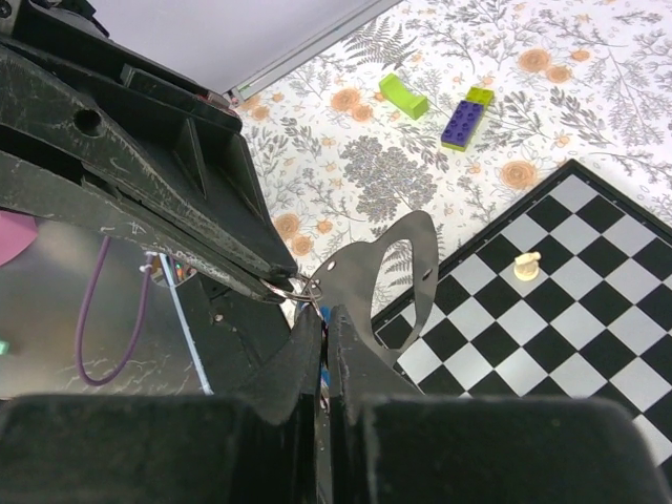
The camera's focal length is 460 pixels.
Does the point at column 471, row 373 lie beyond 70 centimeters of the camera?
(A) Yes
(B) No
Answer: B
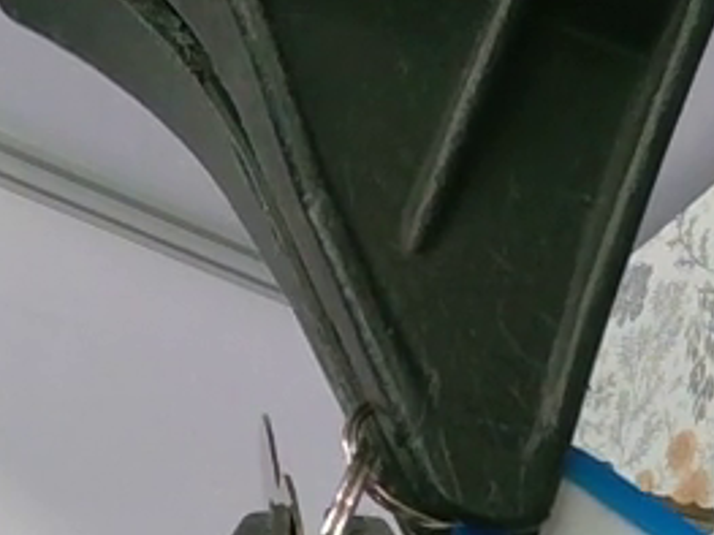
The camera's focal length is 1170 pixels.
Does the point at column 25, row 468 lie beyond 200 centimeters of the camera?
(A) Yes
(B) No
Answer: B
